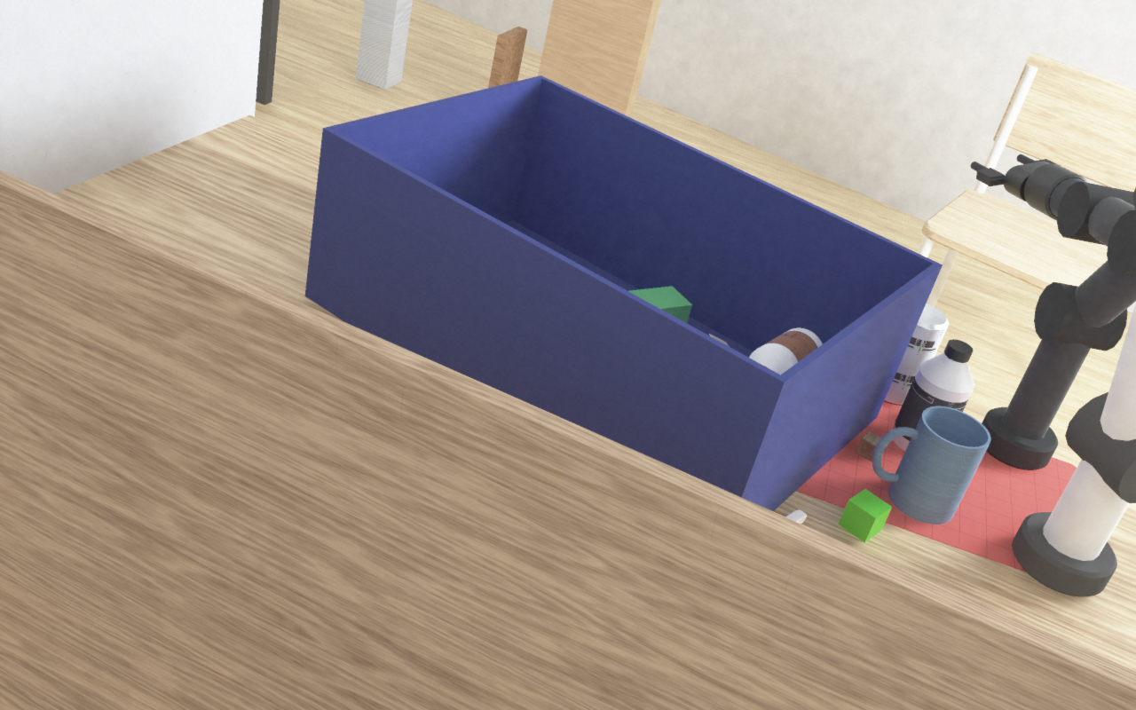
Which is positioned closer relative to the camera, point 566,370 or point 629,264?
point 566,370

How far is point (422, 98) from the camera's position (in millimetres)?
4214

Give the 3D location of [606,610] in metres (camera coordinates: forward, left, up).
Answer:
(0.989, -0.032, -0.213)

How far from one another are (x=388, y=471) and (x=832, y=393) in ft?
1.59

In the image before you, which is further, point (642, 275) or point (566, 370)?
point (642, 275)

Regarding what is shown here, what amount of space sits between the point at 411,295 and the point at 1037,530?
732 millimetres

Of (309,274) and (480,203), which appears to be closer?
(309,274)

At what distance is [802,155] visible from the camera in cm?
441.4

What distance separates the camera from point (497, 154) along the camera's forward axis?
5.274 ft

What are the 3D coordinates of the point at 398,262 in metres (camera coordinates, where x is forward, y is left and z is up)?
(1.317, 0.188, 0.103)

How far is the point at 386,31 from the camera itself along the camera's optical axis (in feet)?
13.44

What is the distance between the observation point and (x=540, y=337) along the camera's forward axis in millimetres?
1226

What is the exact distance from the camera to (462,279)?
4.154 ft

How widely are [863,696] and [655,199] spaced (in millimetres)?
803

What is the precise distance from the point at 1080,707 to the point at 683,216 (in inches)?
33.39

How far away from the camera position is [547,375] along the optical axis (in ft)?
4.06

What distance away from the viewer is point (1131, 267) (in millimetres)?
1230
